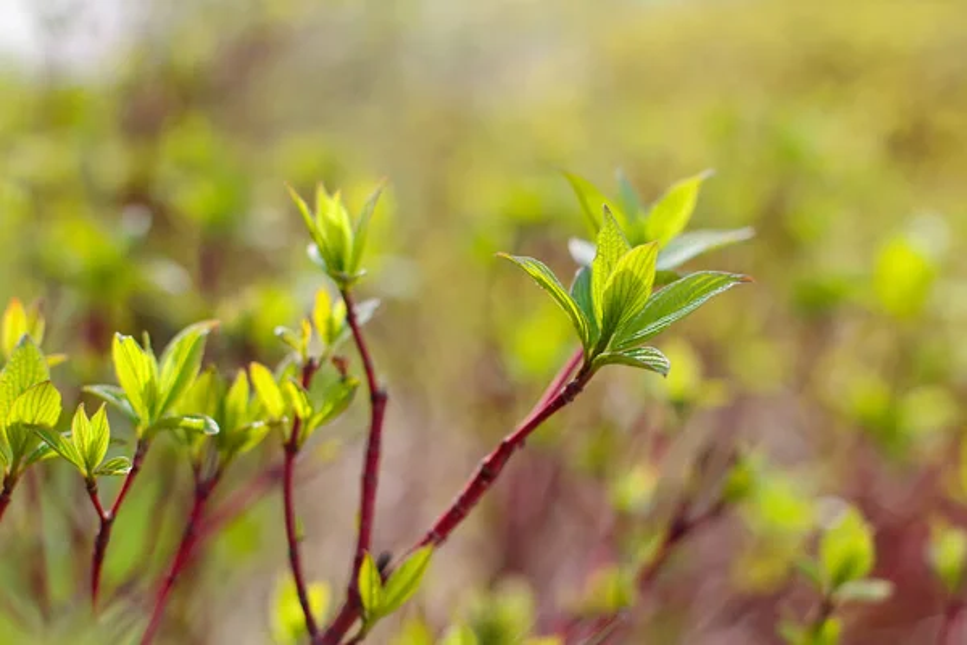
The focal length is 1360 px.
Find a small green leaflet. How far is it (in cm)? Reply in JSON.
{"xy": [676, 303], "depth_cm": 26.8}
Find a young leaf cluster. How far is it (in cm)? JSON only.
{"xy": [624, 300], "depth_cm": 26.4}
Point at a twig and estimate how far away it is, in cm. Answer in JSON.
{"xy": [371, 449], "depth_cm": 29.6}
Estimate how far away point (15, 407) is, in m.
0.26
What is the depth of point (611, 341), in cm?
26.6
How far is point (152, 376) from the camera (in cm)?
28.0
